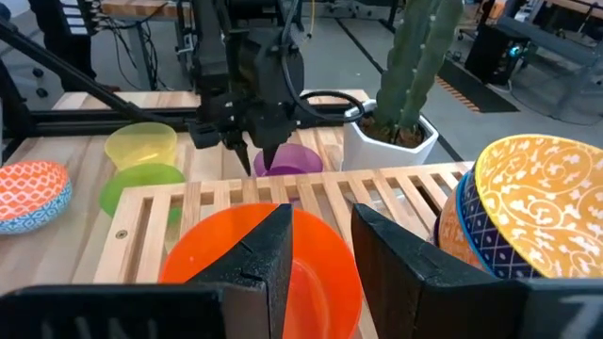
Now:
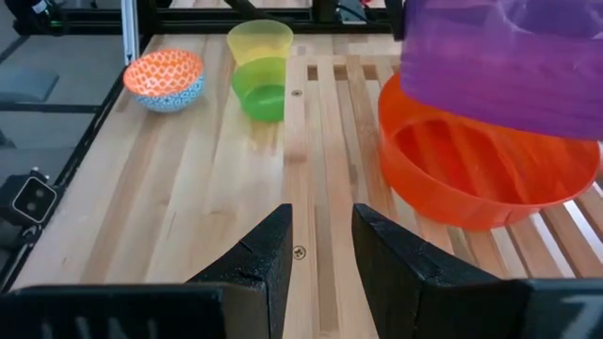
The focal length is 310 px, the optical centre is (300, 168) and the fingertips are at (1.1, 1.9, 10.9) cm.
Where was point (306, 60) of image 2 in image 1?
[144, 192]
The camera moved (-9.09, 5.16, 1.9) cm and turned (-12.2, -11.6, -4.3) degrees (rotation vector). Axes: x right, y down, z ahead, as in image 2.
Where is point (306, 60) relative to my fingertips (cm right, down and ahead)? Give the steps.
In image 1: (144, 192)
Lens distortion: small
Corrected for the turn = (144, 192) rotated by (12.2, 11.6, 4.3) degrees = (216, 117)
Disparity in x = 216 - 306 = -90 px
Pixels from centre = 216 - 300 = -84 px
Depth = (focal length * move right - pixels from centre * move ahead) / disparity = (310 * (-9.09) - (-84) * 1.9) / (-90) = (-2817.9 - (-159.6)) / (-90) = -2658.3 / (-90) = 29.5 cm
Right of the camera = (x - centre x) * depth / focal length = (306 - 300) * 29.5 / 310 = 0.6 cm
Down from the camera = (y - centre y) * depth / focal length = (60 - 168) * 29.5 / 310 = -10.3 cm
Offset = (right, down, depth) - fingertips = (0.6, -10.3, 29.5) - (1.1, 1.9, 10.9) = (-0.5, -12.2, 18.6) cm
If I closed now, would that point be between the fingertips? no
